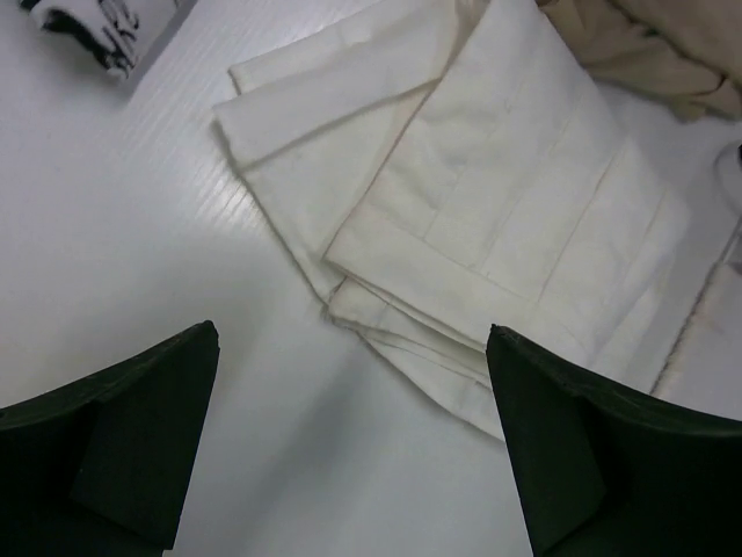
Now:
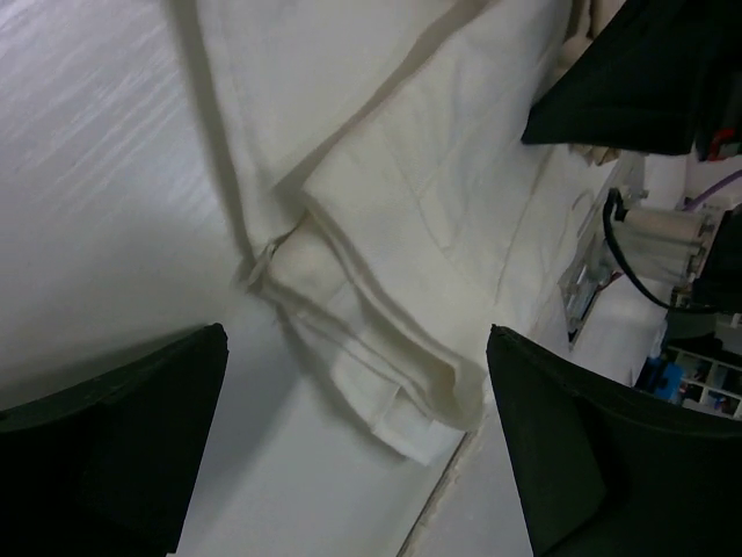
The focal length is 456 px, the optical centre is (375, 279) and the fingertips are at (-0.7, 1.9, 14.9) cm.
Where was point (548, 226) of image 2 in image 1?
[625, 218]
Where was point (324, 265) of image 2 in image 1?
[363, 298]
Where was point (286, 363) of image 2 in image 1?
[376, 371]
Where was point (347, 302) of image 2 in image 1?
[397, 321]
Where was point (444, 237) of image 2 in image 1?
[467, 257]
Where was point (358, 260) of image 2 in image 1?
[383, 290]
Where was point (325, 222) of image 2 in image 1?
[346, 273]
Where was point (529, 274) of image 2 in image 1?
[592, 270]
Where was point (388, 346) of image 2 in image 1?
[454, 350]
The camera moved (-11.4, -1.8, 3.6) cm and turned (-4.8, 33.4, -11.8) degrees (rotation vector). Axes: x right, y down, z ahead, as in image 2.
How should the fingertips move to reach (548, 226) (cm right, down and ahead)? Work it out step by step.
Match in image 1: (625, 218)
Lens distortion: small
Without the rotation = (625, 218) rotated by (4.8, -33.4, 11.8) degrees = (350, 209)
Shift in x = 350 - 548 = -198 px
Pixels from centre = 350 - 375 = -25 px
Depth = (focal length * move right - pixels from centre * move ahead) / shift = (456 * (-11.4) - (-25) * 3.6) / (-198) = (-5198.4 - (-90)) / (-198) = -5108.4 / (-198) = 25.8 cm
Right of the camera = (x - centre x) * depth / focal length = (548 - 375) * 25.8 / 456 = 9.8 cm
Down from the camera = (y - centre y) * depth / focal length = (226 - 279) * 25.8 / 456 = -3.0 cm
Offset = (right, down, depth) - fingertips = (9.8, -3.0, 25.8) - (-0.7, 1.9, 14.9) = (10.5, -4.9, 10.9) cm
Is that point where the fingertips would close? no
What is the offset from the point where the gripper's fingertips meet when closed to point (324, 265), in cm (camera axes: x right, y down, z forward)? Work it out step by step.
Match in image 1: (363, 298)
Lens distortion: small
Without the rotation = (363, 298) rotated by (4.8, -33.4, 11.8) degrees = (59, 223)
Shift in x = 59 - 324 = -265 px
Pixels from centre = 59 - 375 = -316 px
Depth = (focal length * move right - pixels from centre * move ahead) / shift = (456 * (-11.4) - (-316) * 3.6) / (-265) = (-5198.4 - (-1137.6)) / (-265) = -4060.8 / (-265) = 15.3 cm
Right of the camera = (x - centre x) * depth / focal length = (324 - 375) * 15.3 / 456 = -1.7 cm
Down from the camera = (y - centre y) * depth / focal length = (265 - 279) * 15.3 / 456 = -0.5 cm
Offset = (right, down, depth) - fingertips = (-1.7, -0.5, 15.3) - (-0.7, 1.9, 14.9) = (-1.0, -2.4, 0.4) cm
Is that point where the fingertips would close? no
